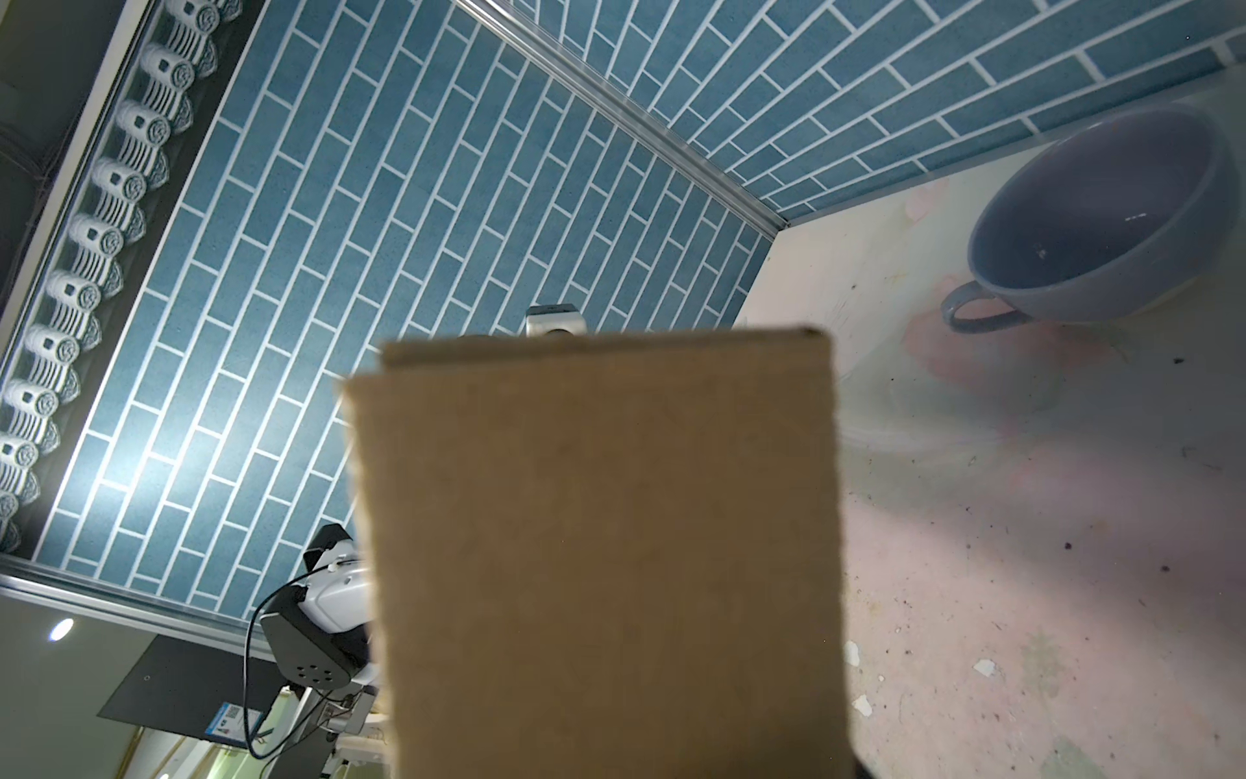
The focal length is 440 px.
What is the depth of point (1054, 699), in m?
0.248
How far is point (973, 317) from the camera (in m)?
0.392
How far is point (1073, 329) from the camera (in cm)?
31.8
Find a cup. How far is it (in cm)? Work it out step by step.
Pixel: (1105, 222)
Opposite edges: (1045, 149), (1124, 316)
Apparent size = √((1124 − 1045)² + (316 − 149)²) = 185 px
Actual size ≈ 12.2 cm
Distance from the camera = focal length × actual size / apparent size = 440 × 12.2 / 185 = 29.0 cm
